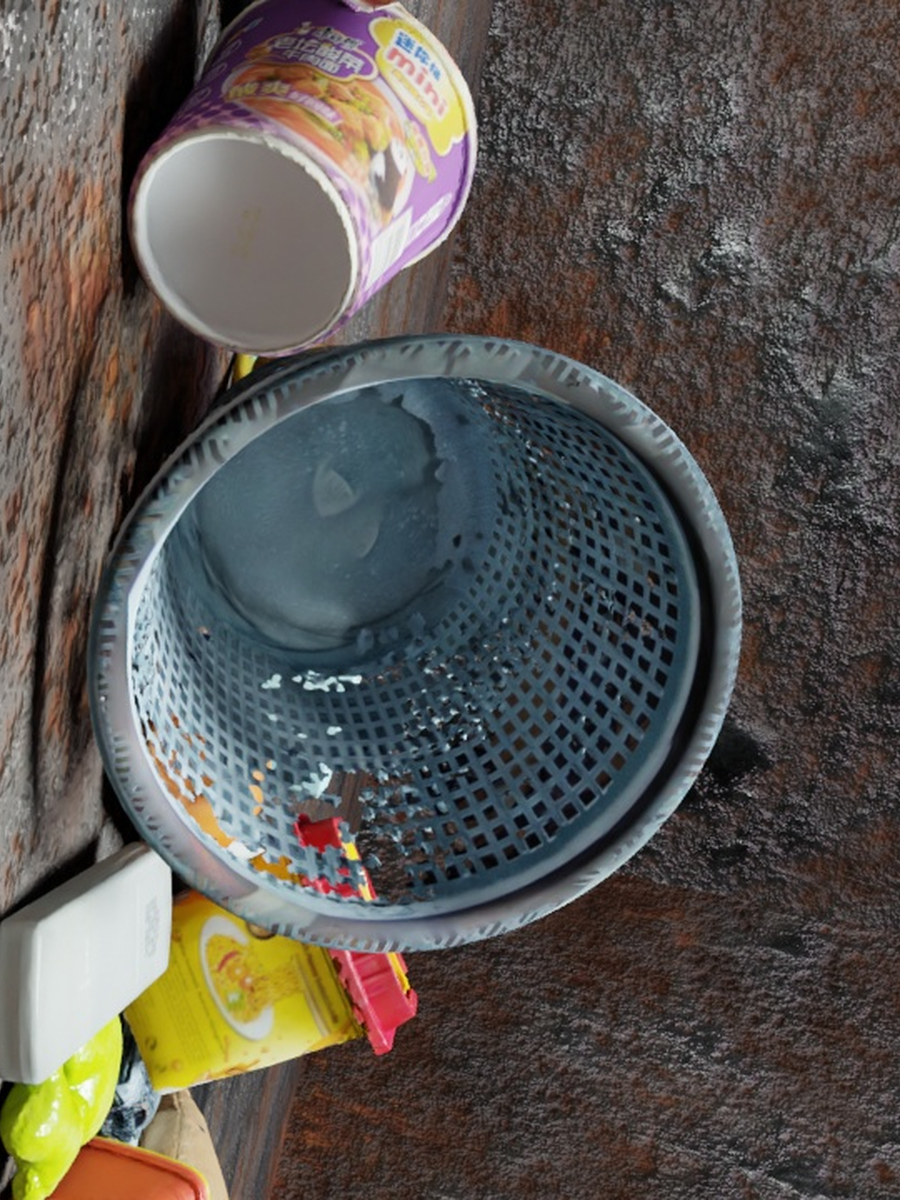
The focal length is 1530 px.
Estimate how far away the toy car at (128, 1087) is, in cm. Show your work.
Edge pixels: (124, 1014), (100, 1135)
Physical size ≈ 6.4 cm
Size in the image = √((124 - 100)² + (1135 - 1014)²) = 123 px
Distance = focal length × physical size / size in the image = 1530 × 6.4 / 123 = 79.6 cm
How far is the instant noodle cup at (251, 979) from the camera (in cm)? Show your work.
Edge pixels: (123, 1014), (416, 1012)
Physical size ≈ 14.0 cm
Size in the image = √((416 - 123)² + (1014 - 1012)²) = 293 px
Distance = focal length × physical size / size in the image = 1530 × 14.0 / 293 = 73.1 cm
